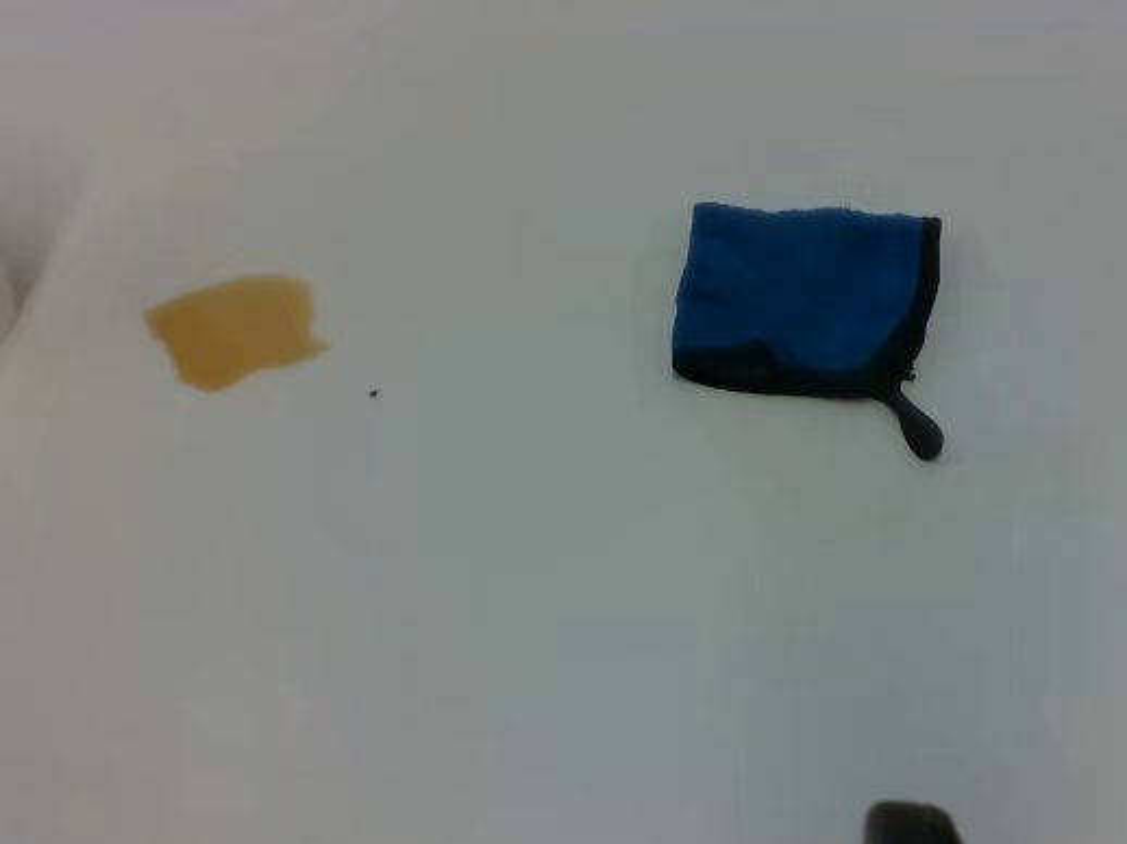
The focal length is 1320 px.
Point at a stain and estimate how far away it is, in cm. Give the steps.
Pixel: (229, 329)
Edges: (168, 353), (312, 305)
Apparent size = sqrt((312 - 168)^2 + (353 - 305)^2) = 152 px
Physical size ≈ 6.8 cm
Depth = focal length * physical size / apparent size = 1320 * 6.8 / 152 = 59.1 cm
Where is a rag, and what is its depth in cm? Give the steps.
Pixel: (808, 303)
Edges: (676, 313), (923, 338)
Apparent size = sqrt((923 - 676)^2 + (338 - 313)^2) = 248 px
Physical size ≈ 11.2 cm
Depth = focal length * physical size / apparent size = 1320 * 11.2 / 248 = 59.6 cm
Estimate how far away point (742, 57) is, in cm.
71.3
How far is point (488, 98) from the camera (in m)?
0.70
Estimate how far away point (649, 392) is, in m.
0.59
